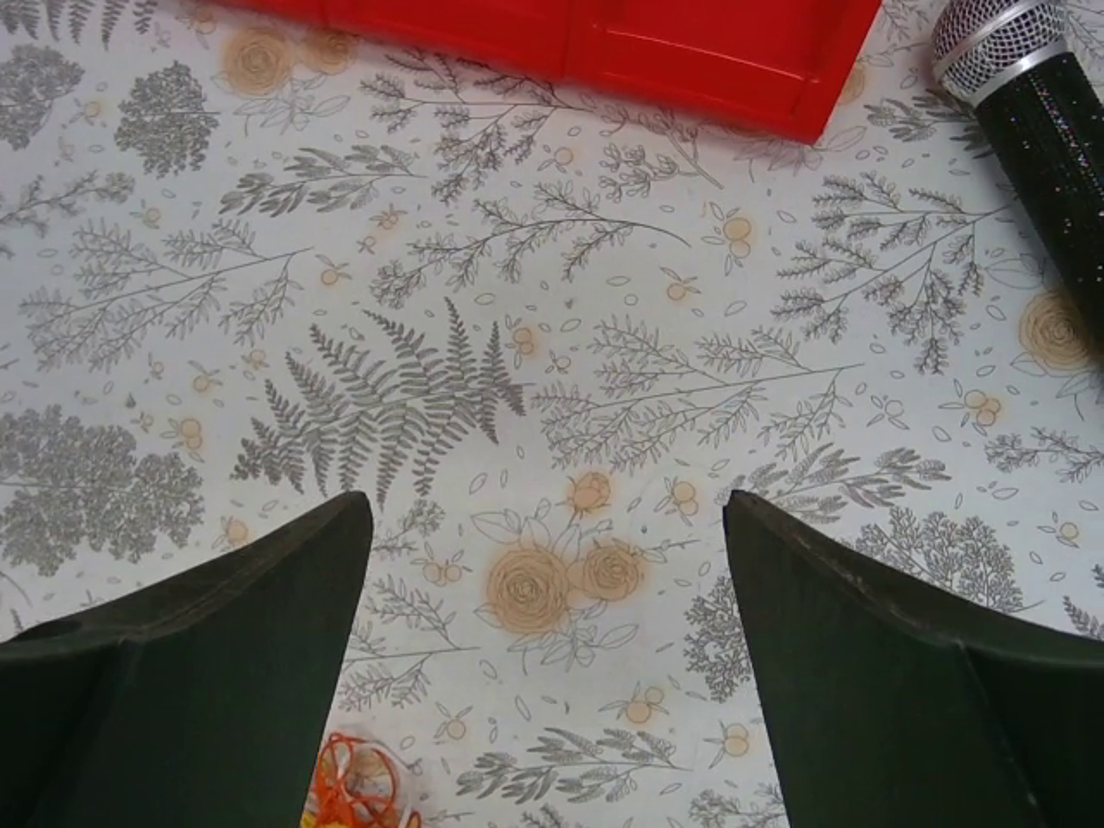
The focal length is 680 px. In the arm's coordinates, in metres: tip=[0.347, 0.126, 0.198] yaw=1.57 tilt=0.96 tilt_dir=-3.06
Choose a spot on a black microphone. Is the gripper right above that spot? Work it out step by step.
Black microphone: at (1006, 59)
Spot straight below the gripper: (596, 493)
Offset right in the picture ≈ 0.175 m
Offset up in the picture ≈ 0.181 m
Picture right, in the arm's axes = (cos(yaw), sin(yaw)) = (cos(1.57), sin(1.57)) = (0.001, 1.000)
Picture up, in the arm's axes = (-sin(yaw), cos(yaw)) = (-1.000, 0.001)
Move = offset right * picture right + offset up * picture up = 0.175 * (0.001, 1.000) + 0.181 * (-1.000, 0.001) = (-0.181, 0.175) m
New position = tip + move = (0.347, 0.126) + (-0.181, 0.175) = (0.166, 0.301) m
Length of the move = sqrt((-0.181)^2 + 0.175^2) = 0.252 m
Lined up (within 0.02 m)? 0.252 >= 0.02, so no
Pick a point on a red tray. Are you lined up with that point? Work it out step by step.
Red tray: at (761, 64)
Spot straight below the gripper: (596, 493)
Offset right in the picture ≈ 0.075 m
Offset up in the picture ≈ 0.184 m
Picture right, in the arm's axes = (cos(yaw), sin(yaw)) = (cos(1.57), sin(1.57)) = (0.001, 1.000)
Picture up, in the arm's axes = (-sin(yaw), cos(yaw)) = (-1.000, 0.001)
Move = offset right * picture right + offset up * picture up = 0.075 * (0.001, 1.000) + 0.184 * (-1.000, 0.001) = (-0.184, 0.075) m
New position = tip + move = (0.347, 0.126) + (-0.184, 0.075) = (0.163, 0.201) m
Length of the move = sqrt((-0.184)^2 + 0.075^2) = 0.199 m
Lined up (within 0.02 m)? 0.199 >= 0.02, so no
